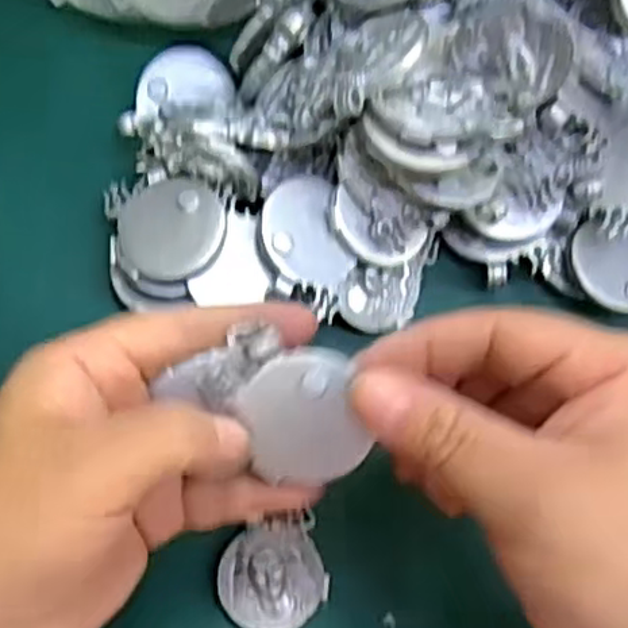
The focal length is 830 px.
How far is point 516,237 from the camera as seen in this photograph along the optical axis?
0.327 meters

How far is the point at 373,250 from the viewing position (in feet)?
1.009

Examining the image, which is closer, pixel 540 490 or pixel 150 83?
pixel 540 490

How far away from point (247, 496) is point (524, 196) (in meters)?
0.153

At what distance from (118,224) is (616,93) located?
17.9 cm

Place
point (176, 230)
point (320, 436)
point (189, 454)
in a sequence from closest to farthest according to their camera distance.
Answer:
point (189, 454) → point (320, 436) → point (176, 230)

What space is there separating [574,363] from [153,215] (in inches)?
6.00

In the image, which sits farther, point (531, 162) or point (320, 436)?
point (531, 162)

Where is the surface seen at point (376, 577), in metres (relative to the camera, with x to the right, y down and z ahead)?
(0.023, 0.099, 0.310)

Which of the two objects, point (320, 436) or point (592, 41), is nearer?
point (320, 436)

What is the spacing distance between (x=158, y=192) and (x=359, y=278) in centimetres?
8.1

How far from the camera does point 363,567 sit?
0.309m

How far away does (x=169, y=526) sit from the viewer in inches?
9.78

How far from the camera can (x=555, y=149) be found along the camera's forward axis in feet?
1.062

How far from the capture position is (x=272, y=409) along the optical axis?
0.775 feet

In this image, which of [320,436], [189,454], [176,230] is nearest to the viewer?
[189,454]

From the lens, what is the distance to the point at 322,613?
0.999 feet

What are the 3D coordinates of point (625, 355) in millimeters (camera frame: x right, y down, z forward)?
(77, 12, 226)

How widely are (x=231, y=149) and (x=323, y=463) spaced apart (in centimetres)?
11.6

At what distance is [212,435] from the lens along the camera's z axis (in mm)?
219

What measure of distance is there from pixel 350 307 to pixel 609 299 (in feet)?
0.306

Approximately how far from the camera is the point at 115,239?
0.302m

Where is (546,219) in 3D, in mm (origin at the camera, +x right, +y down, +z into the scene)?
(82, -33, 328)
